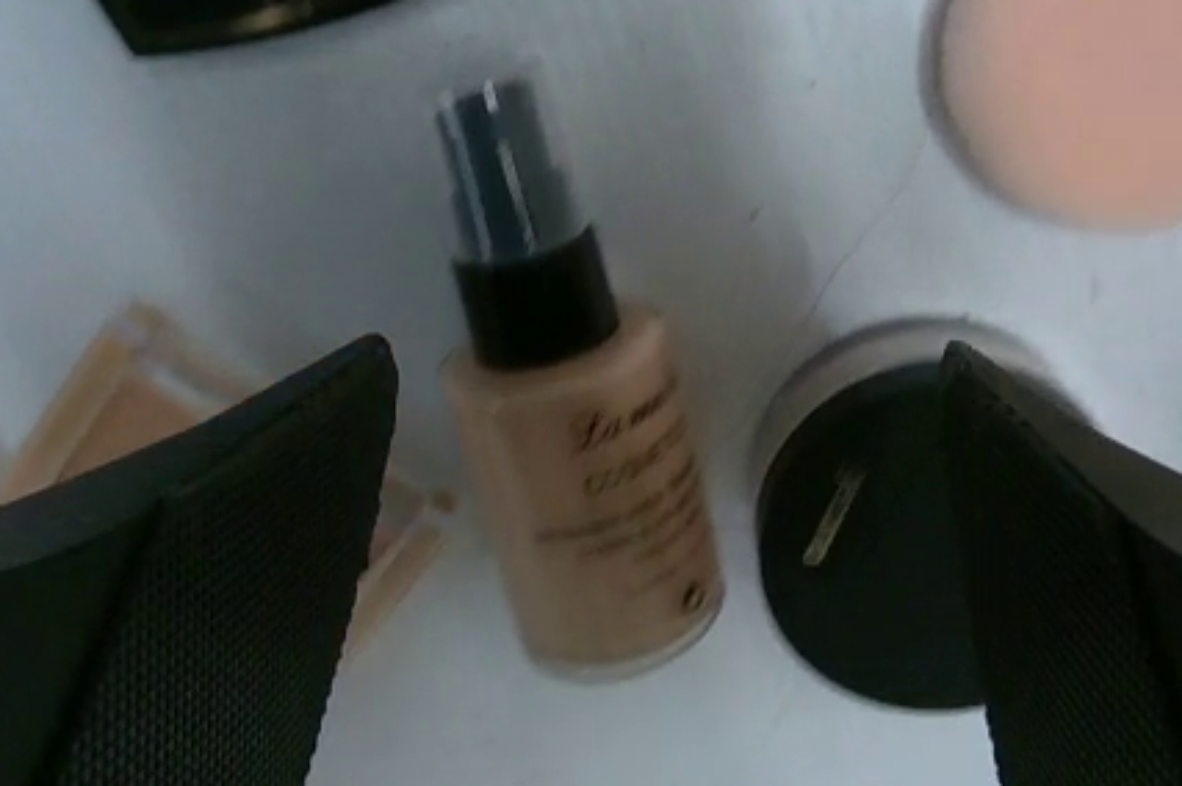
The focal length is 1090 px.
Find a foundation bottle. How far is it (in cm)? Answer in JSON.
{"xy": [560, 391], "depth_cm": 15.7}
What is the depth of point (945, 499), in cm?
16.9
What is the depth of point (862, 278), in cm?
18.7
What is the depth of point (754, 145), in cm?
17.9
